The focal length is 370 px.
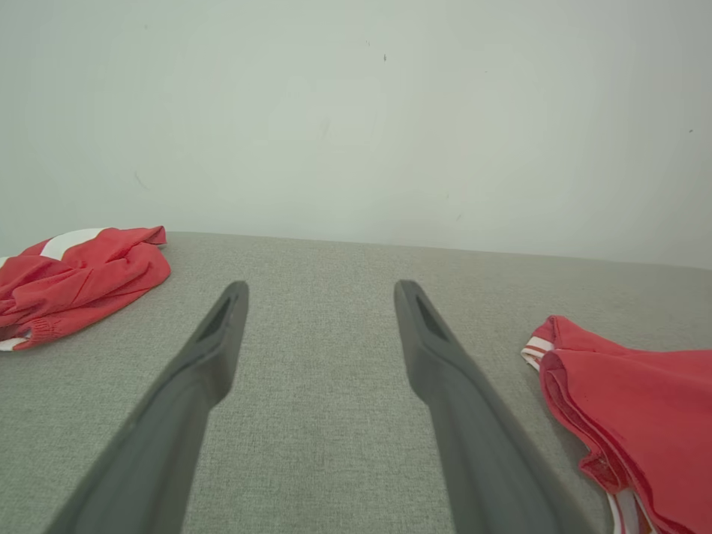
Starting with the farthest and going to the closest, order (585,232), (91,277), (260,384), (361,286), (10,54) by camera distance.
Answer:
(585,232) → (10,54) → (361,286) → (91,277) → (260,384)

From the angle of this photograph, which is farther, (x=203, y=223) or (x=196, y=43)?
(x=203, y=223)

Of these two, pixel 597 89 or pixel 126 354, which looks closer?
pixel 126 354

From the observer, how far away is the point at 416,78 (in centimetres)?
58.9

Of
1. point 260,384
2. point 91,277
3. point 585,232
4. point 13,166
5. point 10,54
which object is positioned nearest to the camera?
point 260,384

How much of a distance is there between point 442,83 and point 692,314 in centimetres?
45.8

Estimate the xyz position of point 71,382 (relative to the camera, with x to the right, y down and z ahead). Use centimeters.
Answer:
(-21.4, 8.8, 24.6)

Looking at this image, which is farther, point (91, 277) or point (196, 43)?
point (196, 43)

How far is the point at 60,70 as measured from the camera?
0.52 meters

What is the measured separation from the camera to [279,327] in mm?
322

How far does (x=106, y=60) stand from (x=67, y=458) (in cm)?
58.0

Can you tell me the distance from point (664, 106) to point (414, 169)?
43.2 cm

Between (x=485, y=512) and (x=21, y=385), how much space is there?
32.9 cm

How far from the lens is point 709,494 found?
223 millimetres

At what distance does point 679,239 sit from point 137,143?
41.03 inches

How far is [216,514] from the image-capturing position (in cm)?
19.3

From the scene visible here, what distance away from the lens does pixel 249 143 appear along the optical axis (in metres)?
0.60

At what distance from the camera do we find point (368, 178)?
64.8 cm

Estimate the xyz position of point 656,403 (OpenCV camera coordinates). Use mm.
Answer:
(218, 100, 276)

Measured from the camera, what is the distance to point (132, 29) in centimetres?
51.0

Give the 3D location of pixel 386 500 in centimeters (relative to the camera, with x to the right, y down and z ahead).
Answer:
(1.9, 14.1, 21.5)

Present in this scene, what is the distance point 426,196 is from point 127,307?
1.699 feet

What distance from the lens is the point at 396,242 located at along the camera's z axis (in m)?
0.71
